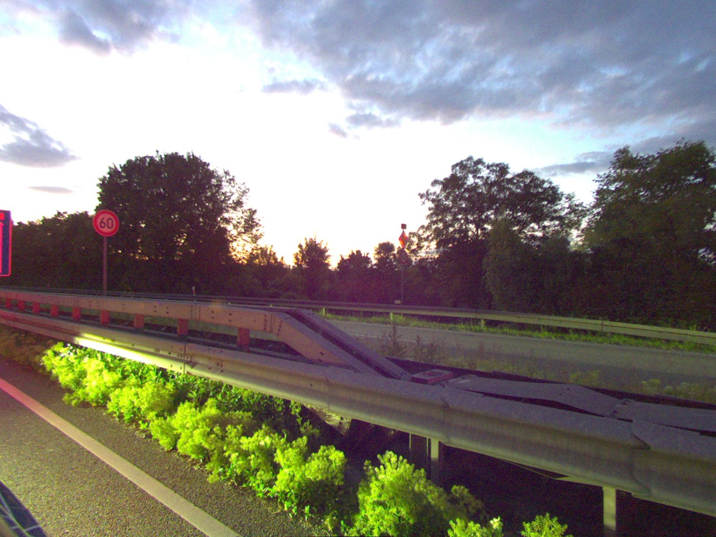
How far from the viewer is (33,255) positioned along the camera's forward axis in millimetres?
59134

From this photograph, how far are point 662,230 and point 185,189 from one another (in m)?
31.4

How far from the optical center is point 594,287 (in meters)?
16.7

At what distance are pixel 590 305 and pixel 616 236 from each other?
479cm

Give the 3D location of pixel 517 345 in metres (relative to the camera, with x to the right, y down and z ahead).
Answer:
(4.20, 1.98, 11.85)

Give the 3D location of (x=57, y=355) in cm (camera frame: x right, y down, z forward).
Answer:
(-453, 128, 666)

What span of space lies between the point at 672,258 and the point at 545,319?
548cm

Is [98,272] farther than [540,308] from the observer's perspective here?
Yes

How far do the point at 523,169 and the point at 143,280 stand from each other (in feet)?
109

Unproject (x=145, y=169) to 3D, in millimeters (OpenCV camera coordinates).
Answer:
(-17556, -7934, 36481)

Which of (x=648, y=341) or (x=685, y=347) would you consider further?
(x=648, y=341)

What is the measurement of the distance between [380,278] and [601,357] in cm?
2662

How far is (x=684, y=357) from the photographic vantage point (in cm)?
1037

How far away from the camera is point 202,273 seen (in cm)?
3721

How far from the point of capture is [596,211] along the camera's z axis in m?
18.4

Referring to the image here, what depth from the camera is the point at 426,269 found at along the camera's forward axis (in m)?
34.5

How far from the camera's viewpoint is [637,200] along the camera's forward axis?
51.3ft

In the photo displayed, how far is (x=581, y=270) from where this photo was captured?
17560 millimetres

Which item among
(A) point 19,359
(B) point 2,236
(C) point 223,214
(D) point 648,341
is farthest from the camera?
(C) point 223,214

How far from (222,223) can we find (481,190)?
21131mm

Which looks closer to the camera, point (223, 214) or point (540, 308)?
point (540, 308)

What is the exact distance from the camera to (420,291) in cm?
3323

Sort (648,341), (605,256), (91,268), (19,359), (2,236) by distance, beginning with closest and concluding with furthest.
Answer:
(19,359) → (648,341) → (605,256) → (2,236) → (91,268)
